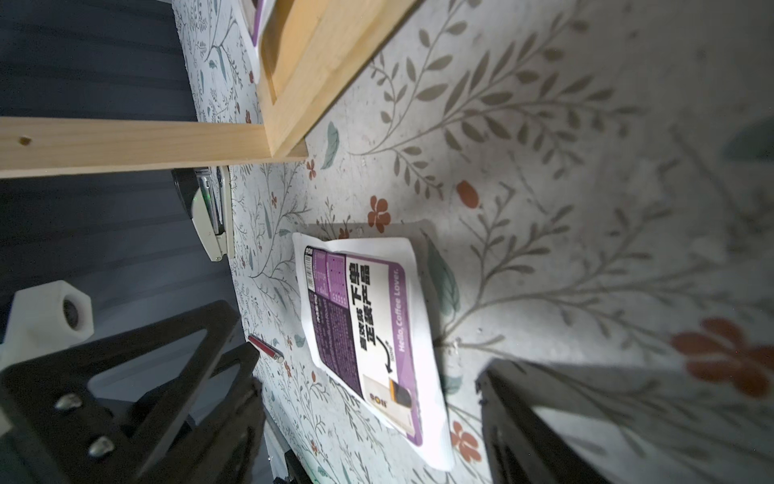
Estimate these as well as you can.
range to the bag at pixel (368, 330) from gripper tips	1.7 inches
